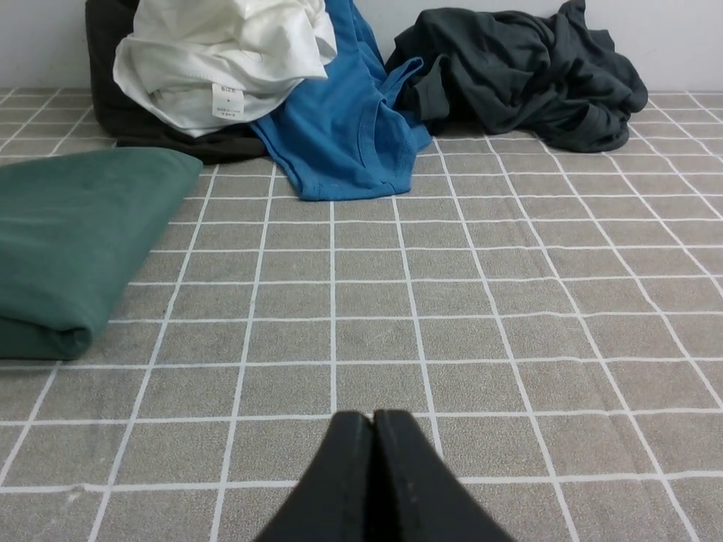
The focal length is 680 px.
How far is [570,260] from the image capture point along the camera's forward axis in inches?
18.36

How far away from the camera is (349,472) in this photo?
0.300 feet

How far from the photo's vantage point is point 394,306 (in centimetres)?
42.1

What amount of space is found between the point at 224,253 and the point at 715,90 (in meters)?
0.591

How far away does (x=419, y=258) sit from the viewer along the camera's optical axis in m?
0.468

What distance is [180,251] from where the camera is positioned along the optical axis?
18.44 inches

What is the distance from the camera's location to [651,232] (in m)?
0.500

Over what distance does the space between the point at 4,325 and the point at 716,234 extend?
467mm

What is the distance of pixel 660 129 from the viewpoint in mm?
666

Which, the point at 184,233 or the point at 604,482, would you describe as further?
the point at 184,233

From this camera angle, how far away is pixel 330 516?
80 mm

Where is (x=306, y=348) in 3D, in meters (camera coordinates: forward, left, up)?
(0.384, 0.031, -0.044)

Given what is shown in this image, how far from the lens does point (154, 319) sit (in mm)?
404

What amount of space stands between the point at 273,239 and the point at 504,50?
28.2 cm

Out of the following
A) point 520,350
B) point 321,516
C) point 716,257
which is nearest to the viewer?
point 321,516

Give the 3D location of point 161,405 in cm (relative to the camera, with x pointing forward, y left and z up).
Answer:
(34.4, 10.1, -6.8)

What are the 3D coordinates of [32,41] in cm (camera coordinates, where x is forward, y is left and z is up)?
(71.6, 34.4, 23.9)

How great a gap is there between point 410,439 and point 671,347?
1.099 feet

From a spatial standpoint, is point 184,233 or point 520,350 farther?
point 184,233

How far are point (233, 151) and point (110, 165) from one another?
0.122 m

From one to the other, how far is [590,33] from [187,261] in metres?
0.457

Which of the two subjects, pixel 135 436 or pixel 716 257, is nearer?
pixel 135 436

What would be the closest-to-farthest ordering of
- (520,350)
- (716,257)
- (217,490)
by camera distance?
1. (217,490)
2. (520,350)
3. (716,257)
